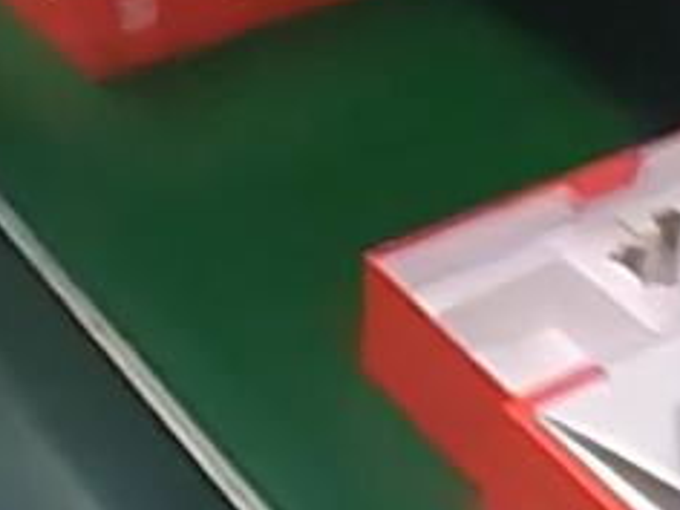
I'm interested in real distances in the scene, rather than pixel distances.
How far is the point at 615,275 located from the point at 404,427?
0.333 ft

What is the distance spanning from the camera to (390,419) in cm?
57.7

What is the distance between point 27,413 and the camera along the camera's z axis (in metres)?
0.584

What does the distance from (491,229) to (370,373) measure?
7.1 centimetres

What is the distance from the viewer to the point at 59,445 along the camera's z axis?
576 mm

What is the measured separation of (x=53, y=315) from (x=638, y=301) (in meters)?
0.220

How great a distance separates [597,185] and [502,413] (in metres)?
0.147

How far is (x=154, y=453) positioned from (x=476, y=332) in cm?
12.2

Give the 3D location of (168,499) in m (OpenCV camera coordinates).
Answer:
(-0.059, 0.084, 0.558)

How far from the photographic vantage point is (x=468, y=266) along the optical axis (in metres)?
0.590

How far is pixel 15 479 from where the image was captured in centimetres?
57.4

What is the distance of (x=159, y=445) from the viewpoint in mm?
572

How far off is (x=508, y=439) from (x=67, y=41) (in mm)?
348

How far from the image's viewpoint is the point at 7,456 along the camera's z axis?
1.898 ft

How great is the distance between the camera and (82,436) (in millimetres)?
577

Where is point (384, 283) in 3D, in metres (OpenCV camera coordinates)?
(0.016, 0.010, 0.570)

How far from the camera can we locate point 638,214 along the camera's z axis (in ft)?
2.048

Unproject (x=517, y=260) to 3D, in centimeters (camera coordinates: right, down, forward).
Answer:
(6.6, 0.2, 60.0)
